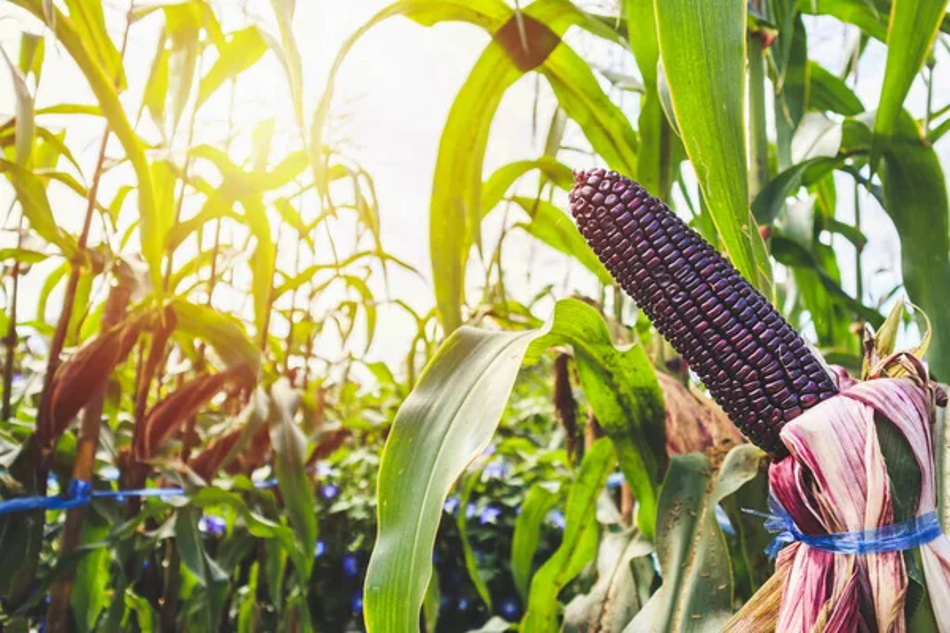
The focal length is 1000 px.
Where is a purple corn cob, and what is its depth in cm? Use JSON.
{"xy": [700, 306], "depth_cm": 55.6}
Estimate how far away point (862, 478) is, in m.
0.502
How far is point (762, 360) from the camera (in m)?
0.545
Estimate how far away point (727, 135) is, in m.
0.568
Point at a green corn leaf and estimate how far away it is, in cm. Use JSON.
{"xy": [471, 428], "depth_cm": 60.2}
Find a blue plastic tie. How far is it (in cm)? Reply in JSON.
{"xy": [851, 538], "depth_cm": 50.1}
